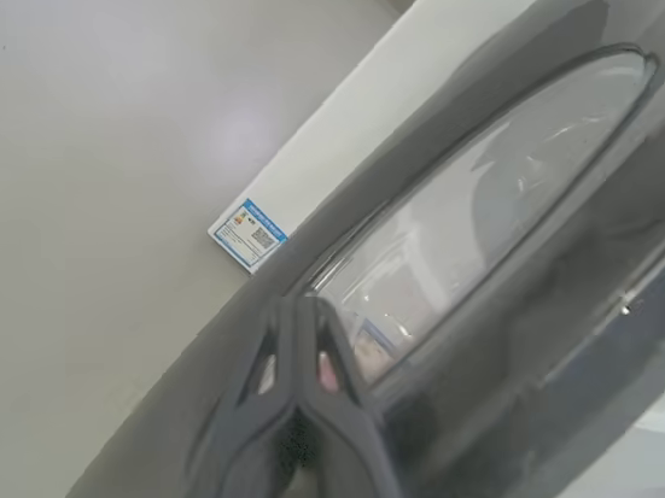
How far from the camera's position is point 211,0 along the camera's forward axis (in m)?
1.018

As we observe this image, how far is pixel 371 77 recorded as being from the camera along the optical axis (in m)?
0.509

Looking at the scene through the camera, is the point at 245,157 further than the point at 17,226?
Yes

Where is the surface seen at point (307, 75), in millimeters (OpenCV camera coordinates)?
(-45, -314, 1050)

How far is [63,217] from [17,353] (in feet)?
0.592

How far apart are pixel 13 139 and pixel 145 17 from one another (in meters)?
0.330

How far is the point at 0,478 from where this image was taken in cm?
56.5

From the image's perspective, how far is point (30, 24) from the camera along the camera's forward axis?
0.797 metres

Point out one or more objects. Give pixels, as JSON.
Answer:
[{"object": "door", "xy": [611, 158]}]

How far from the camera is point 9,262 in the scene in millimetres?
656

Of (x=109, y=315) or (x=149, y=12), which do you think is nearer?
(x=109, y=315)

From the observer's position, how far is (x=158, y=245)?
77.7 centimetres

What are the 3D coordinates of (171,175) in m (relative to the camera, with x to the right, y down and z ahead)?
(-0.230, -0.105, 0.830)

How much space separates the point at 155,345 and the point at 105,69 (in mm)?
422

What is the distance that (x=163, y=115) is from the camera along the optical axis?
2.829 feet

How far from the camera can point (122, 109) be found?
831mm

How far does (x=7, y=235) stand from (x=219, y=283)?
270mm
